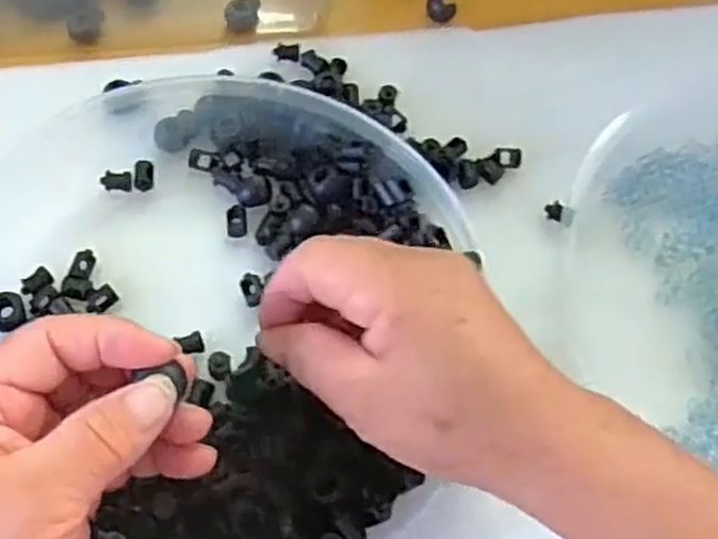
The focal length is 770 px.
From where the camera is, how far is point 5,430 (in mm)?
216

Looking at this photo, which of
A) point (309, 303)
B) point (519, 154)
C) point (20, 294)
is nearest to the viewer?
point (309, 303)

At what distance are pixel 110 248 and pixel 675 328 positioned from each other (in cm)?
26.6

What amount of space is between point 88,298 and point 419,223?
0.153 meters

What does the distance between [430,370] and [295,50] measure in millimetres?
250

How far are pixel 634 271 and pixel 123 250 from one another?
245 millimetres

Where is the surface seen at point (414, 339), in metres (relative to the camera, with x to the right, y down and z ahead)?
(0.016, 0.021, 0.240)

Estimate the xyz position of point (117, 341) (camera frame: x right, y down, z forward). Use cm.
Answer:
(-7.6, 2.3, 23.3)

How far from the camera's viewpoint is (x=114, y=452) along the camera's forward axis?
0.713 feet

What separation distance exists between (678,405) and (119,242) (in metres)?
0.263

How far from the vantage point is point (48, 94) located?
395 millimetres

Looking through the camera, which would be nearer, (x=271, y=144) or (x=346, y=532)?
(x=346, y=532)

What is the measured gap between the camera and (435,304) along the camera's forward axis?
243 mm

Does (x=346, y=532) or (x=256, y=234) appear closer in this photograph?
(x=346, y=532)

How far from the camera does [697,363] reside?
0.370 meters

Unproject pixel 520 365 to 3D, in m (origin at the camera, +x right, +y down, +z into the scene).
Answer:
(0.048, 0.029, 0.243)

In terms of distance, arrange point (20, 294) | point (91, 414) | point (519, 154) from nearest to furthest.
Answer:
point (91, 414)
point (20, 294)
point (519, 154)

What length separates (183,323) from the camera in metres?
0.339

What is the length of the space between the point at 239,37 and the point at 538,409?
12.14 inches

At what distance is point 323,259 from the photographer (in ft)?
0.853

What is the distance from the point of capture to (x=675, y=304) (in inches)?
15.10

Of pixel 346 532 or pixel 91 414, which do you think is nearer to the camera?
pixel 91 414

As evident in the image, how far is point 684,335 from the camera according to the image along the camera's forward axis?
377mm
